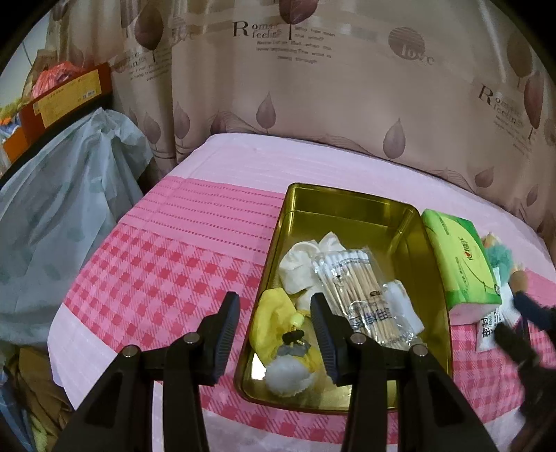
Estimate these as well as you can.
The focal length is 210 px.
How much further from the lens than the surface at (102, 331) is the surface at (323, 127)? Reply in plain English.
23.3 centimetres farther.
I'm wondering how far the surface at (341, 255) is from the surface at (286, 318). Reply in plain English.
My estimate is 7.8 centimetres.
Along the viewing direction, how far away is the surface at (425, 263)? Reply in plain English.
Around 19.4 centimetres.
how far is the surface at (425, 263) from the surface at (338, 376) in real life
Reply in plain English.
It's about 19.7 centimetres.
